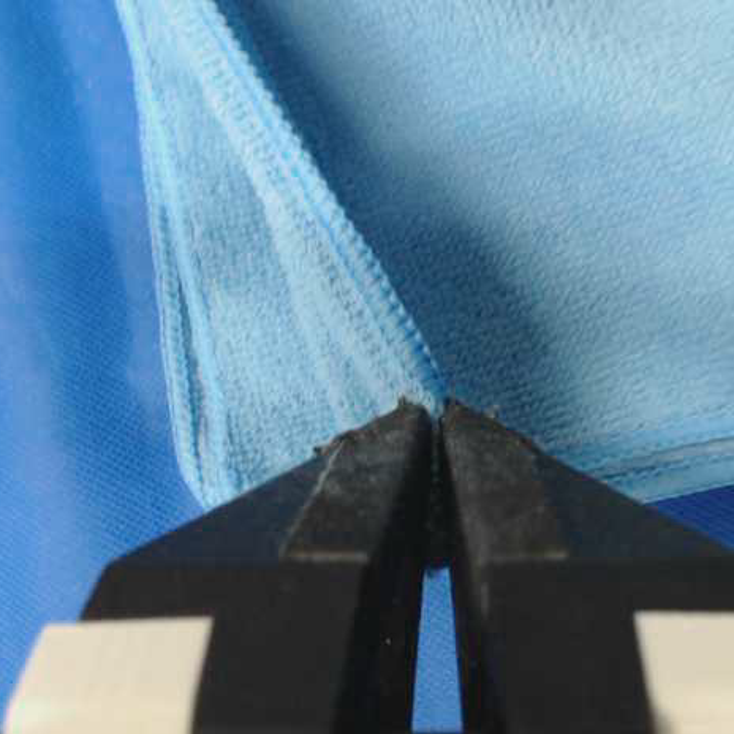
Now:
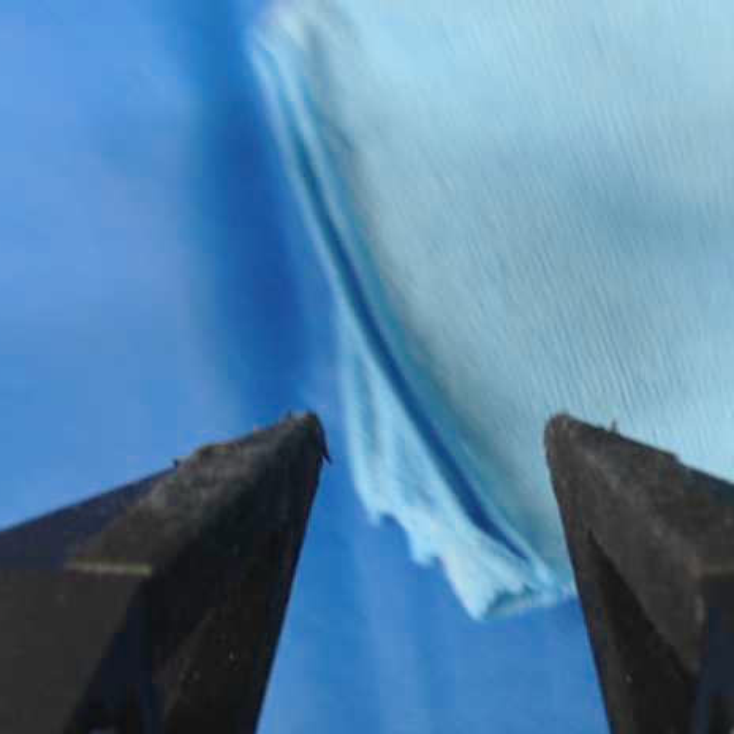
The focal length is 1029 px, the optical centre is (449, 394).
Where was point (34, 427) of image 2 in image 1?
out of view
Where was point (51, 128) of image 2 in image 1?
out of view
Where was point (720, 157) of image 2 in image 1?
out of view
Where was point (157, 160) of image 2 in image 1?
out of view
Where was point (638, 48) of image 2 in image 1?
out of view
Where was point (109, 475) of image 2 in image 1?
out of view
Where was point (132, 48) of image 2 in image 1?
out of view
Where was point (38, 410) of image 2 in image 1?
out of view
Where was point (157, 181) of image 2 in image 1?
out of view
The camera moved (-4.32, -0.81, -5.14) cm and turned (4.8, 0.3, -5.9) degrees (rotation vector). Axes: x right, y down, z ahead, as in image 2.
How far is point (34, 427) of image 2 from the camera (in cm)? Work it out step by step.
Same point in image 1: out of view, so can't triangulate
Estimated depth ≈ 27.4 cm
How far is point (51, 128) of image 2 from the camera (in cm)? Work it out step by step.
Same point in image 1: out of view, so can't triangulate
Estimated depth ≈ 28.1 cm
